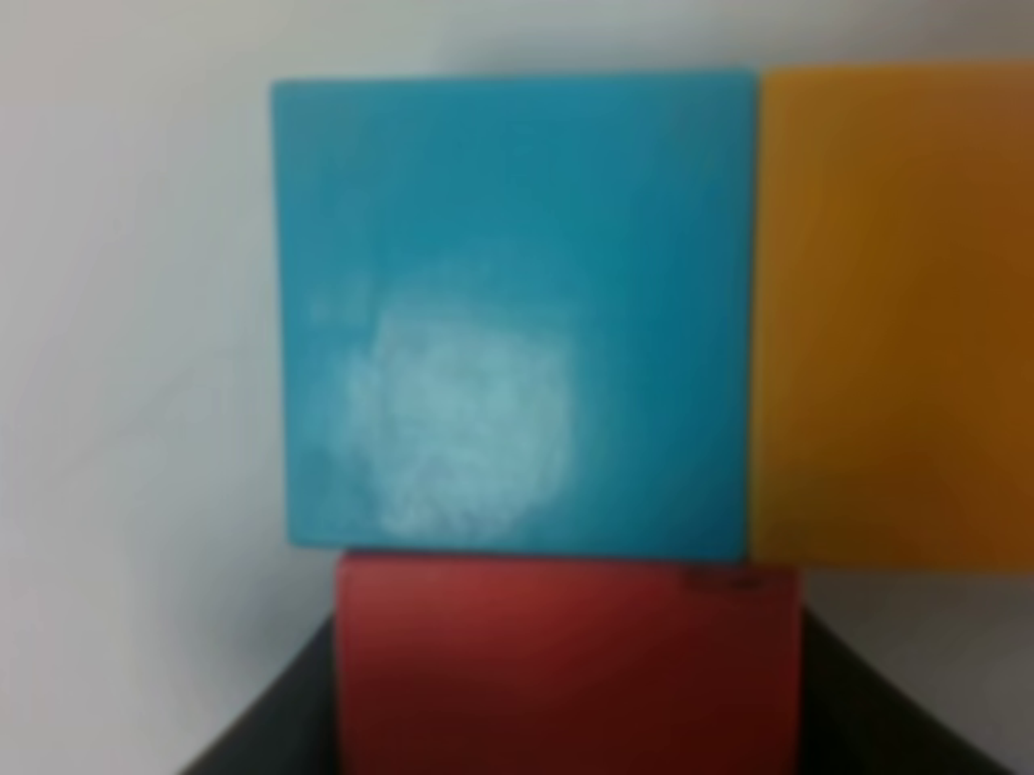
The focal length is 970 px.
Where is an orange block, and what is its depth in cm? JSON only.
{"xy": [895, 315], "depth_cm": 8.7}
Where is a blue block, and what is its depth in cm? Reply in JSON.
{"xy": [512, 315], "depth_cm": 9.0}
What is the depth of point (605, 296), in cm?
8.9
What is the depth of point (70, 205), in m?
0.143
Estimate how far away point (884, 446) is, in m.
0.089
